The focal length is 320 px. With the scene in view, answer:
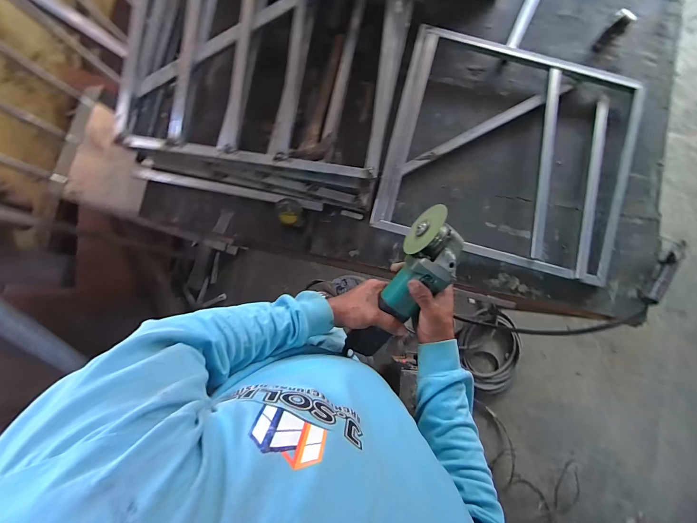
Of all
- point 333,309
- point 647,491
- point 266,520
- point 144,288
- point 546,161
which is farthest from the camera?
point 647,491

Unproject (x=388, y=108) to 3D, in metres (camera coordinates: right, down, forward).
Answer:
(0.092, -0.355, 0.731)

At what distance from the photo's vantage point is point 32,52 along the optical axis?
2.883 ft

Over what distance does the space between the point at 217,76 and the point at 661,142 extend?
1081 mm

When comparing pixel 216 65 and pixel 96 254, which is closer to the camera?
pixel 216 65

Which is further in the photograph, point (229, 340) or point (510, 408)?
point (510, 408)

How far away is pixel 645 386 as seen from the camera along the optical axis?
1.39m

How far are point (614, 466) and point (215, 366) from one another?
177.3 centimetres

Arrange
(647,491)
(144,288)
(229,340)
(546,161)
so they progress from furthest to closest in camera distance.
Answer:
(647,491), (144,288), (546,161), (229,340)

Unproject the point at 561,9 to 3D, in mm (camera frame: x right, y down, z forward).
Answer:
(530, -626, 785)

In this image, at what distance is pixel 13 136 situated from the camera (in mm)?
834

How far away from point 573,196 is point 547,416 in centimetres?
109.9

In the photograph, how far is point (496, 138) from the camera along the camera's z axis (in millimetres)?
772

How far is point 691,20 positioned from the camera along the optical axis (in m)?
1.55

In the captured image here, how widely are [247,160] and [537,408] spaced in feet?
4.99

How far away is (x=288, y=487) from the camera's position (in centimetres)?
18.3

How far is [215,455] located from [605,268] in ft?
2.80

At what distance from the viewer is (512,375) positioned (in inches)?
54.63

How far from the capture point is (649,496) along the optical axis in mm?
1319

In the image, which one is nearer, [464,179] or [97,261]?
[464,179]

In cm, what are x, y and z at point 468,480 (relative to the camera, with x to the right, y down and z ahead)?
(15.8, 28.8, 41.5)

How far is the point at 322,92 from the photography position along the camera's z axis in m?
0.72

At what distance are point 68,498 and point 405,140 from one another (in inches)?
29.78
